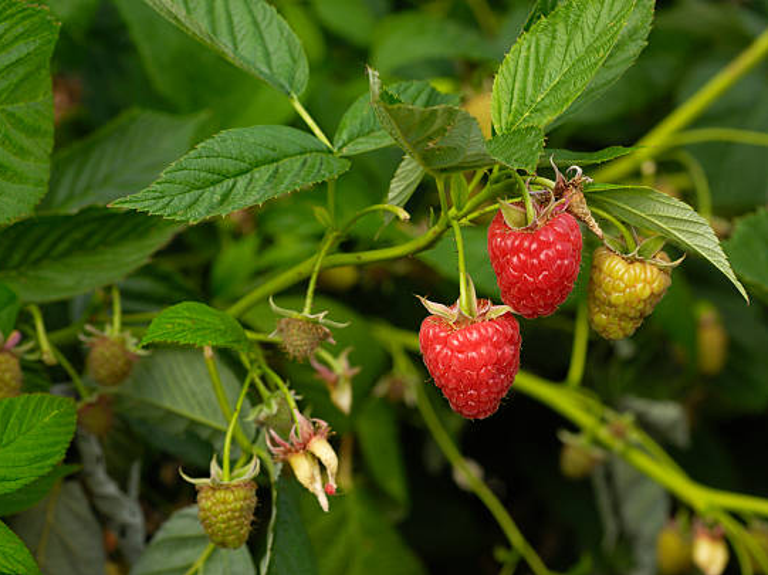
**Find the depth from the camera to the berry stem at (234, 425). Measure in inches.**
10.9

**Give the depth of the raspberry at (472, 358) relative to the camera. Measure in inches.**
9.6

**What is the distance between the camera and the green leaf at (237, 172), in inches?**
9.8

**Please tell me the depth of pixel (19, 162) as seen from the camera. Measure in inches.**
11.1

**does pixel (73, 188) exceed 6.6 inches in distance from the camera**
yes

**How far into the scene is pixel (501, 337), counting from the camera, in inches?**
9.8

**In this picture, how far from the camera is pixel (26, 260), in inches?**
12.2

